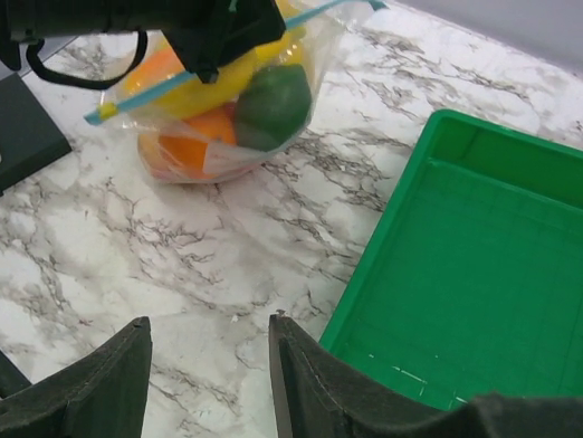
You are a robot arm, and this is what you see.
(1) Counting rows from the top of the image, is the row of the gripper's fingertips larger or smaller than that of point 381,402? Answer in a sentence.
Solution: The row number is smaller for the gripper's fingertips.
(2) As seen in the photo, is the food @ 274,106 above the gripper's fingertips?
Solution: Yes.
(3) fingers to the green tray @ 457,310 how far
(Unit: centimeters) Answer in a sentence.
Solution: The gap between the jaw tips and the green tray @ 457,310 is about 35.3 cm.
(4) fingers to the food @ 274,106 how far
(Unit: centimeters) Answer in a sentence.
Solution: The gap between the jaw tips and the food @ 274,106 is about 26.4 cm.
